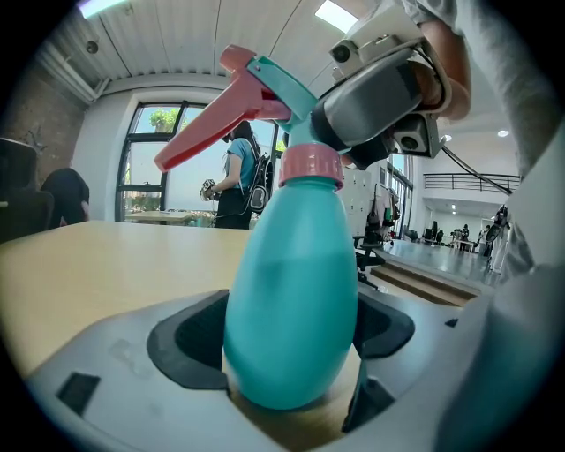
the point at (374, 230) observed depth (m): 3.0
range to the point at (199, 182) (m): 1.9
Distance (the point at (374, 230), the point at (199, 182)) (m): 3.8
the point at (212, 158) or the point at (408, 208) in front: point at (212, 158)
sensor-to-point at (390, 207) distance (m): 2.7
